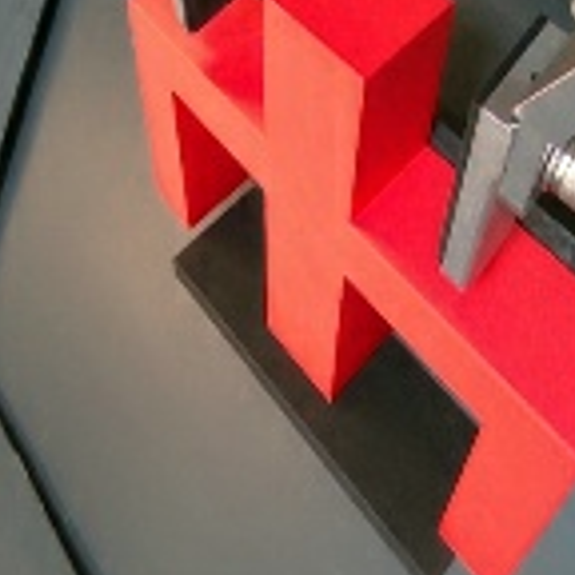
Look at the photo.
Operator: I want to know how far the point at <33, 549> is from the camera.
Robot: Estimated at 315 mm.
Operator: Less than 800 mm between the lens and the point at <45, 393>?
Robot: yes
Operator: Say how much deeper the point at <221, 437> sits than the point at <513, 533>.
Robot: by 113 mm
Operator: Find the distance between the point at <361, 201> and the camera.
Robot: About 146 mm.
